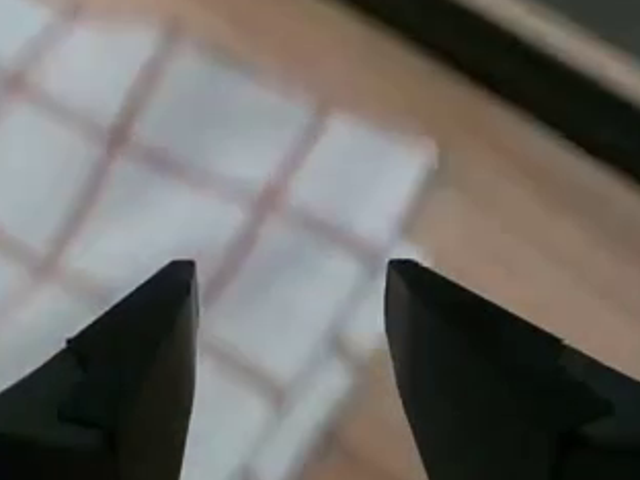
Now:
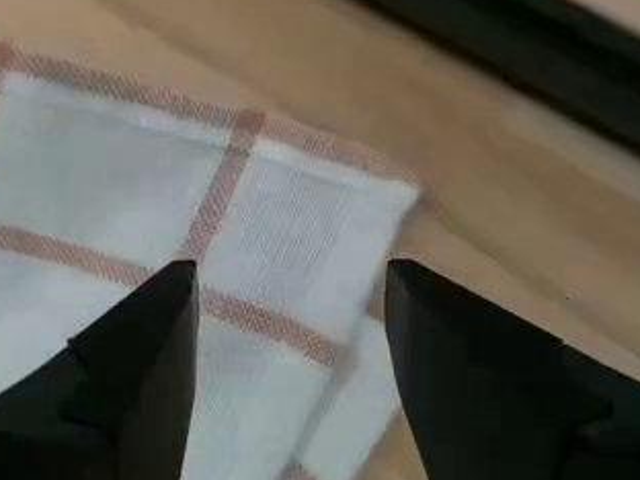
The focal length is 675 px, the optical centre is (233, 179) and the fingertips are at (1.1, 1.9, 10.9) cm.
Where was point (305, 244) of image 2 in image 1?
[360, 184]
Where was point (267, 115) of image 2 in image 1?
[341, 103]
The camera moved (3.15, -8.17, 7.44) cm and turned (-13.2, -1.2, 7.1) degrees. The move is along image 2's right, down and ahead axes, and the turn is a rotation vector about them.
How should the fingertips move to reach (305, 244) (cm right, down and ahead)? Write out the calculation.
Same point in image 1: (360, 184)
Lens distortion: small
Corrected for the turn = (360, 184) rotated by (13.2, 1.2, -7.1) degrees = (368, 9)
Disparity in y = 9 - 244 = -235 px
Pixels from centre = 9 - 179 = -170 px
Depth = (focal length · move down - pixels from centre · move ahead) / disparity = (675 · (-8.17) - (-170) · 7.44) / (-235) = (-5514.75 - (-1264.8)) / (-235) = -4249.95 / (-235) = 18.1 cm
Right of the camera = (x - centre x) · depth / focal length = (305 - 233) · 18.1 / 675 = 1.9 cm
Down from the camera = (y - centre y) · depth / focal length = (244 - 179) · 18.1 / 675 = 1.7 cm
Offset = (right, down, depth) - fingertips = (1.9, 1.7, 18.1) - (1.1, 1.9, 10.9) = (0.8, -0.2, 7.2) cm
Is that point where the fingertips would close? no
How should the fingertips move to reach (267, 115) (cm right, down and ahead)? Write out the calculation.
Same point in image 1: (341, 103)
Lens distortion: small
Corrected for the turn = (341, 103) rotated by (13.2, 1.2, -7.1) degrees = (341, -77)
Disparity in y = -77 - 115 = -192 px
Pixels from centre = -77 - 179 = -256 px
Depth = (focal length · move down - pixels from centre · move ahead) / disparity = (675 · (-8.17) - (-256) · 7.44) / (-192) = (-5514.75 - (-1904.64)) / (-192) = -3610.11 / (-192) = 18.8 cm
Right of the camera = (x - centre x) · depth / focal length = (267 - 233) · 18.8 / 675 = 0.9 cm
Down from the camera = (y - centre y) · depth / focal length = (115 - 179) · 18.8 / 675 = -1.8 cm
Offset = (right, down, depth) - fingertips = (0.9, -1.8, 18.8) - (1.1, 1.9, 10.9) = (-0.2, -3.7, 7.9) cm
Is that point where the fingertips would close? no
